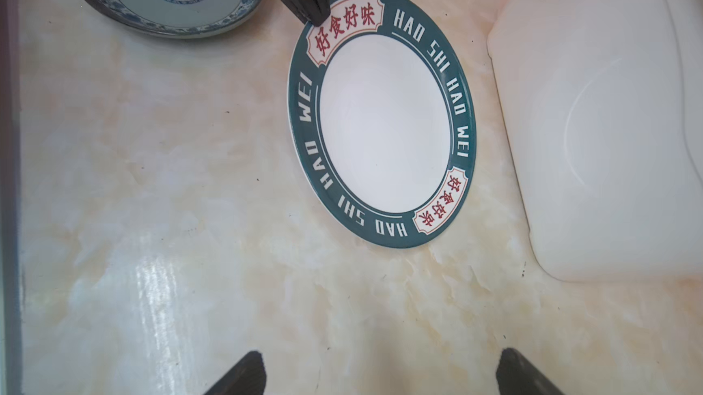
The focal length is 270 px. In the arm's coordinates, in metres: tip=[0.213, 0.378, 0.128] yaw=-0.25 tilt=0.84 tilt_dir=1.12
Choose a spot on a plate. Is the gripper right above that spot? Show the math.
Plate: pixel (380, 109)
Spot straight below the gripper: (344, 339)
Error right in the picture ~ 0.019 m
Error up in the picture ~ 0.161 m
Picture right, in the arm's axes = (cos(yaw), sin(yaw)) = (cos(-0.25), sin(-0.25)) = (0.969, -0.247)
Picture up, in the arm's axes = (-sin(yaw), cos(yaw)) = (0.247, 0.969)
Move = error right * picture right + error up * picture up = 0.019 * (0.969, -0.247) + 0.161 * (0.247, 0.969) = (0.058, 0.151) m
New position = tip + move = (0.213, 0.378) + (0.058, 0.151) = (0.271, 0.529) m
Length of the move = sqrt(0.058**2 + 0.151**2) = 0.162 m
Lined up (within 0.02 m)? 0.162 >= 0.02, so no
